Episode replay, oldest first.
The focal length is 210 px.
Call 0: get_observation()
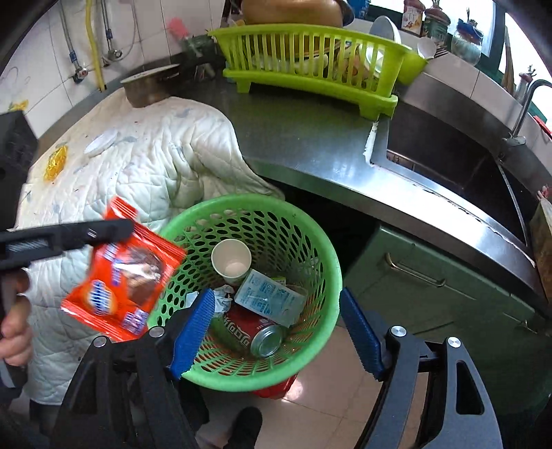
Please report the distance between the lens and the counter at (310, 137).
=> 306 mm
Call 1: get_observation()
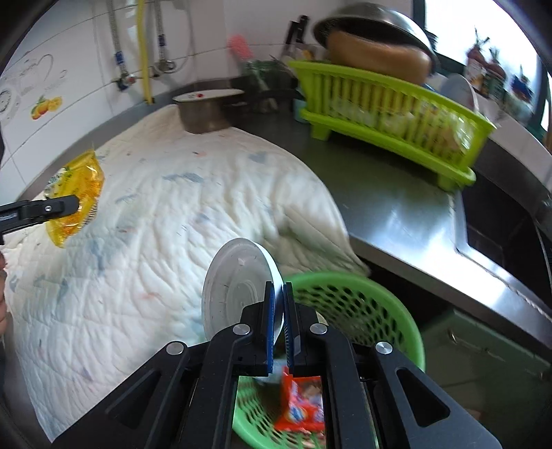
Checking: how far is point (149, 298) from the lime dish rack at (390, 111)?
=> 465 mm
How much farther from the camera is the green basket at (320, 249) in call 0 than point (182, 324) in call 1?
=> 73 mm
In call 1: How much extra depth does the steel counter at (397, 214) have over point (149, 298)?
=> 84 mm
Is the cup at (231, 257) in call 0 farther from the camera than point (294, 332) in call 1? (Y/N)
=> Y
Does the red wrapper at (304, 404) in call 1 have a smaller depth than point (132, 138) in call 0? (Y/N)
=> Y
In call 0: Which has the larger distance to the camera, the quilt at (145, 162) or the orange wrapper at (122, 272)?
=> the quilt
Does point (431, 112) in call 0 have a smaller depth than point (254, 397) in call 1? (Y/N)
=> N
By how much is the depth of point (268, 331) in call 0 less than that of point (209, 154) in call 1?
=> 78 mm
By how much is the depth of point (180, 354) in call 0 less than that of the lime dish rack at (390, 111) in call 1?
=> 226 mm
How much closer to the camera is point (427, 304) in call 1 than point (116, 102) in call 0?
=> 185 mm
